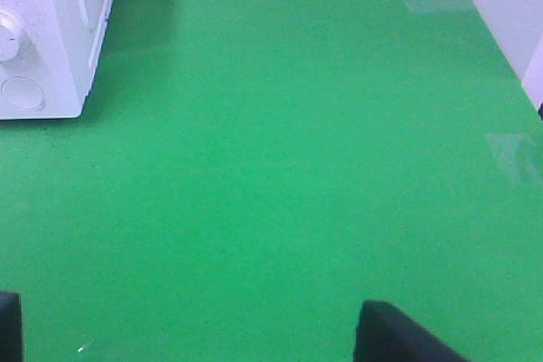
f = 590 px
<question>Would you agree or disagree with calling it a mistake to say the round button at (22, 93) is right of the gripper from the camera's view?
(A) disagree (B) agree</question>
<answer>B</answer>
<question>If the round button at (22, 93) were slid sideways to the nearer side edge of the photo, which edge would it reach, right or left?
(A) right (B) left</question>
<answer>B</answer>
